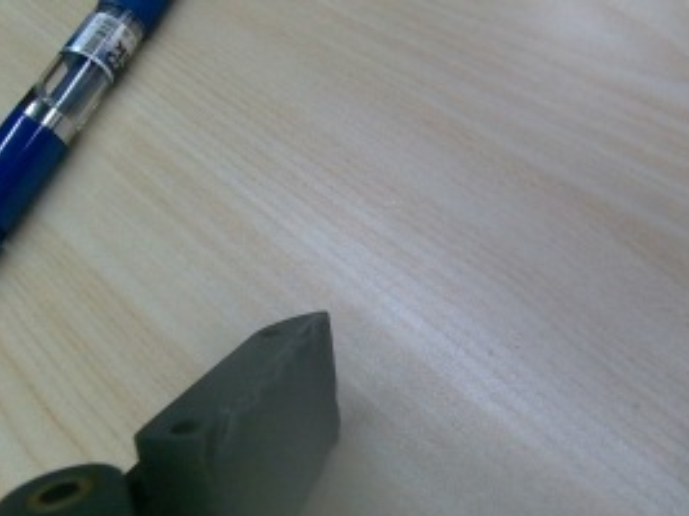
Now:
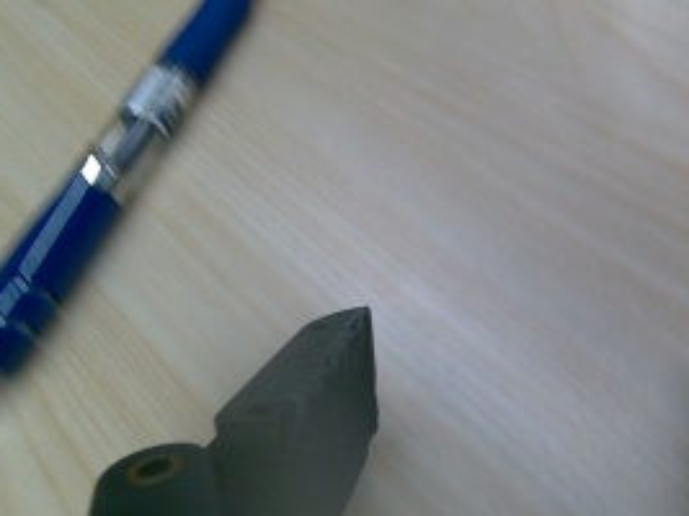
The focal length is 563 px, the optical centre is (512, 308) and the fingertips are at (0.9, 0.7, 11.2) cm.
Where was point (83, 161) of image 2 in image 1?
[28, 104]
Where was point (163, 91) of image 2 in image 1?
[106, 34]
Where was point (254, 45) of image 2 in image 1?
out of view
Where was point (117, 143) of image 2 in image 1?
[59, 83]
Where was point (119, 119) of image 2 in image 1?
[63, 64]
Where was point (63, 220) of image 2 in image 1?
[5, 157]
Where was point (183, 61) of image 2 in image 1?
[129, 8]
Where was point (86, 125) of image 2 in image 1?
[29, 70]
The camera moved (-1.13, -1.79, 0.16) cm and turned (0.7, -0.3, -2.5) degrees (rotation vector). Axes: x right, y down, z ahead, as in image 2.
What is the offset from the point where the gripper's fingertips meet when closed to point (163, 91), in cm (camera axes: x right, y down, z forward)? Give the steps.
Same point in image 1: (106, 34)
Lens distortion: small
Corrected for the turn = (106, 34) rotated by (-0.7, 0.3, 2.5) degrees = (125, 26)
Parallax in y = 26 − 91 = -65 px
Pixels from centre = 26 − 308 = -282 px
Depth = (focal length × move down − pixels from centre × move ahead) ÷ parallax = (563 × (-1.79) − (-282) × 0.16) ÷ (-65) = (-1007.77 − (-45.12)) ÷ (-65) = -962.65 ÷ (-65) = 14.8 cm
Right of the camera ≈ -9.3 cm
Down from the camera ≈ -5.8 cm
Offset = (right, down, depth) − fingertips = (-9.3, -5.8, 14.8) − (0.9, 0.7, 11.2) = (-10.2, -6.5, 3.6) cm
Between the fingers? no
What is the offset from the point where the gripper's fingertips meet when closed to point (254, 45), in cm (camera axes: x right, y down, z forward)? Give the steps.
Same point in image 1: out of view, so can't triangulate
Depth by eye ≈ 16.6 cm
Right of the camera ≈ -7.7 cm
Down from the camera ≈ -7.9 cm
Offset = (right, down, depth) − fingertips = (-7.7, -7.9, 16.6) − (0.9, 0.7, 11.2) = (-8.6, -8.6, 5.4) cm
Between the fingers? no
